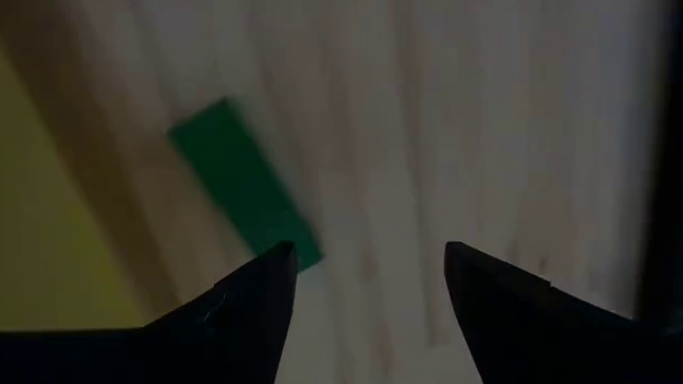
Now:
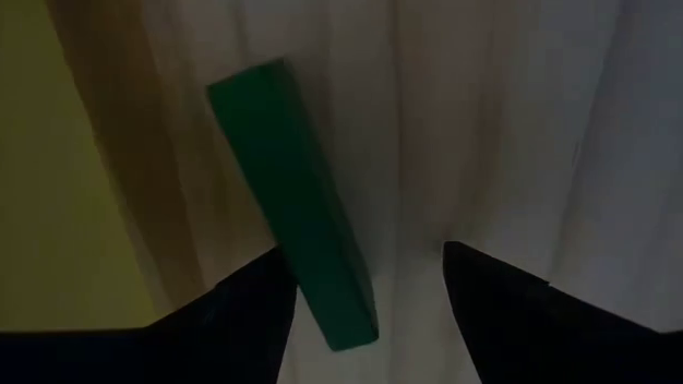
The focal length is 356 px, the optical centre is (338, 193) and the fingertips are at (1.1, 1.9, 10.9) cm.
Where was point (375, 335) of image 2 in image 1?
[319, 259]
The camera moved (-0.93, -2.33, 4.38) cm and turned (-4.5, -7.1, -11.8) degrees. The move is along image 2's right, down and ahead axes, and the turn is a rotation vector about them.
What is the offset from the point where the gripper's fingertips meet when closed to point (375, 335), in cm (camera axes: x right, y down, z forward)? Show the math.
In image 1: (319, 259)
Lens distortion: small
Without the rotation = (319, 259) rotated by (4.5, 7.1, 11.8) degrees = (353, 230)
Parallax in y = 230 - 335 = -105 px
Pixels from centre = 230 - 193 = 37 px
Depth = (focal length * move down - pixels from centre * move ahead) / parallax = (356 * (-2.33) - 37 * 4.38) / (-105) = (-829.48 - 162.06) / (-105) = -991.54 / (-105) = 9.4 cm
Right of the camera = (x - centre x) * depth / focal length = (375 - 338) * 9.4 / 356 = 1.0 cm
Down from the camera = (y - centre y) * depth / focal length = (335 - 193) * 9.4 / 356 = 3.7 cm
From the fingertips = (right, down, depth) - fingertips = (1.0, 3.7, 9.4) - (1.1, 1.9, 10.9) = (-0.1, 1.8, -1.5) cm
Would closing now pinch that exact spot? maybe
